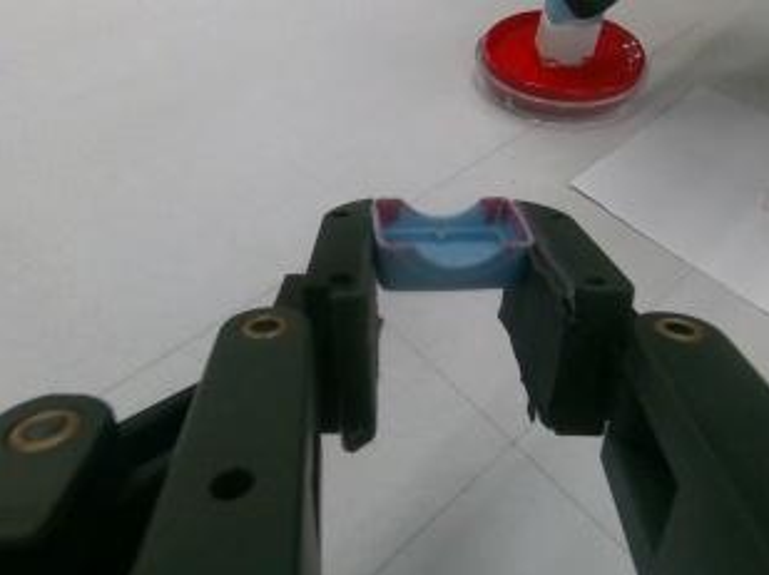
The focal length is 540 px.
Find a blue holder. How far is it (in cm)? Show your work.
Pixel: (436, 262)
Edge pixels: (377, 245), (531, 245)
Span in pixels = 531 - 377 = 154 px
Actual span ≈ 2.9 cm
Depth = focal length * actual span / span in pixels = 540 * 2.9 / 154 = 10.2 cm
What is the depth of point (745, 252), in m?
0.193
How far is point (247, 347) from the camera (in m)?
0.073
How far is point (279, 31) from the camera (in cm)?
29.1
